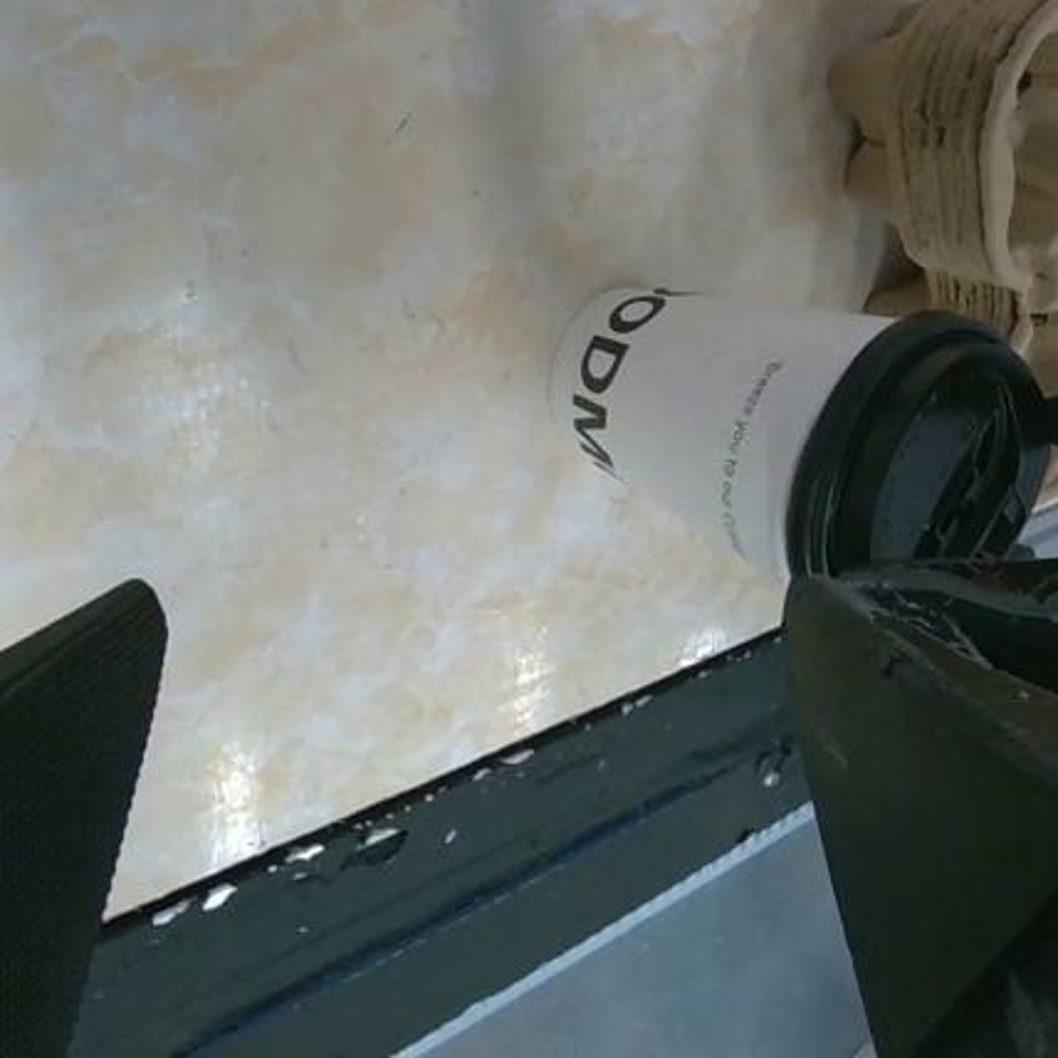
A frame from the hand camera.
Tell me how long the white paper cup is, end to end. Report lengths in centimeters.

around 14.7 cm

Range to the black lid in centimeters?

around 27.5 cm

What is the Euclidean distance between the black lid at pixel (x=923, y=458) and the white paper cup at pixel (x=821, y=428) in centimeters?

around 2.8 cm

